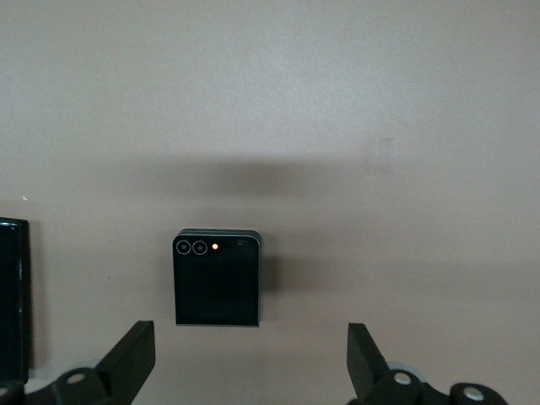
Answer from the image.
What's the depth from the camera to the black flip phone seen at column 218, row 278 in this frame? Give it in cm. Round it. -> I'd say 27 cm.
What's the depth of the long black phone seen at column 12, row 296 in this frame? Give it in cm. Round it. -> I'd say 28 cm.
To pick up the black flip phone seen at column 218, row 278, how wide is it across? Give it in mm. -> About 71 mm, judging by the image.
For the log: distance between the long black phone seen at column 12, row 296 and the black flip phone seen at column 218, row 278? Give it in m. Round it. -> They're about 0.18 m apart.
